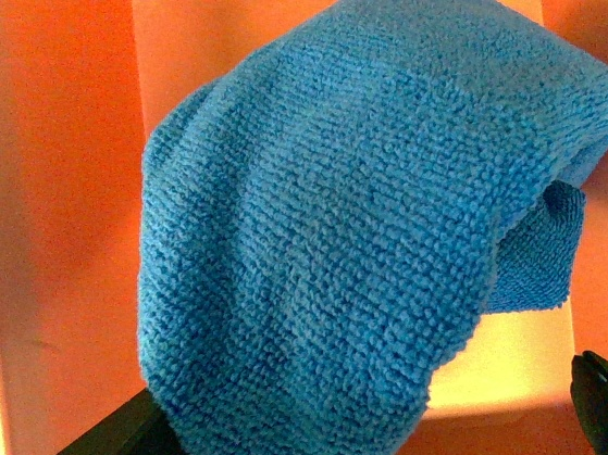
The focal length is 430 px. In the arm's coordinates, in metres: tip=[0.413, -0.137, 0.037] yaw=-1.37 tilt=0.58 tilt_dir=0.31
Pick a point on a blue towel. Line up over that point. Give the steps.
Blue towel: at (348, 250)
Spot straight below the gripper: (381, 362)
Gap right in the image ≈ -0.006 m
Gap up in the image ≈ 0.024 m
Image right, in the arm's axes = (cos(yaw), sin(yaw)) = (cos(-1.37), sin(-1.37)) = (0.199, -0.980)
Image up, in the arm's axes = (-sin(yaw), cos(yaw)) = (0.980, 0.199)
Move = gap right · image right + gap up · image up = -0.006 · (0.199, -0.980) + 0.024 · (0.980, 0.199) = (0.022, 0.011) m
Goal = tip + move = (0.413, -0.137) + (0.022, 0.011) = (0.435, -0.126) m
Length of the move = √(0.022² + 0.011²) = 0.025 m
Lined up to begin with (within 0.02 m)? 0.025 ≥ 0.02, so no
